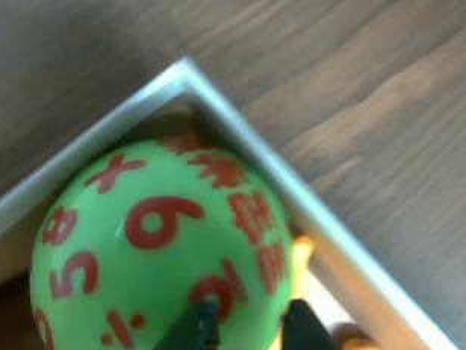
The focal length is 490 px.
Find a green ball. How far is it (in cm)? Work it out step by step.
Pixel: (164, 234)
Edge pixels: (30, 281), (289, 250)
Size in pixels = √((289 - 30)² + (281 - 250)²) = 261 px
Real size ≈ 5.6 cm
Depth = focal length · real size / size in pixels = 490 · 5.6 / 261 = 10.5 cm
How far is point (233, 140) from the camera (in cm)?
12.2
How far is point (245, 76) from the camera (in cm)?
22.5
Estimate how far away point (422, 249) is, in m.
0.214
